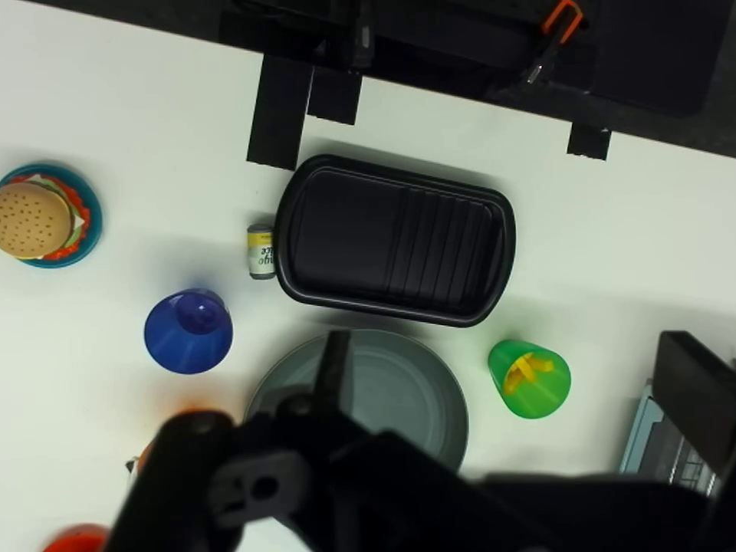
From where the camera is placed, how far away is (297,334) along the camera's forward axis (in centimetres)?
62.9

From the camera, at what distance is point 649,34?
0.580 metres

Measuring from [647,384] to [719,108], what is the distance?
1102 mm

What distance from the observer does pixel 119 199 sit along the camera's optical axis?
1.892ft

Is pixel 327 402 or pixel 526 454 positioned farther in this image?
pixel 526 454

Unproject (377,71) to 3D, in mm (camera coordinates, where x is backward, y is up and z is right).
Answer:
(-588, 214, 10)

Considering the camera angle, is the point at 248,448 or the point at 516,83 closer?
the point at 248,448

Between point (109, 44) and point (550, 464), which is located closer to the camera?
point (109, 44)

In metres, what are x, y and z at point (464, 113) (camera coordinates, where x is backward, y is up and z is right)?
(-0.601, 0.175, 0.105)

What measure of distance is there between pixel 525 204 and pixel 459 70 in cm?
16.3

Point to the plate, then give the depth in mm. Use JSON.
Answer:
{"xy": [402, 382], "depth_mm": 645}

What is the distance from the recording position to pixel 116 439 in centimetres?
62.5

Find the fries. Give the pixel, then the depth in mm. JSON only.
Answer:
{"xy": [527, 369], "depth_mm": 597}

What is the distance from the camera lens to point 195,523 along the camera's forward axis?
85mm

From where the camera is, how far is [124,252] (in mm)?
588

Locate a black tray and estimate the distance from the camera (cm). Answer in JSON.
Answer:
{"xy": [345, 230], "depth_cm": 60.9}

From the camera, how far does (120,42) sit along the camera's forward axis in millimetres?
548

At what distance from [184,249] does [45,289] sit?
0.464ft

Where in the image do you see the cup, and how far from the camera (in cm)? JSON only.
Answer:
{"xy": [539, 396], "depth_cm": 59.0}

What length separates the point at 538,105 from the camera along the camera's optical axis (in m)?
0.659

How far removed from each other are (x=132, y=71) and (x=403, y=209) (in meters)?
0.300
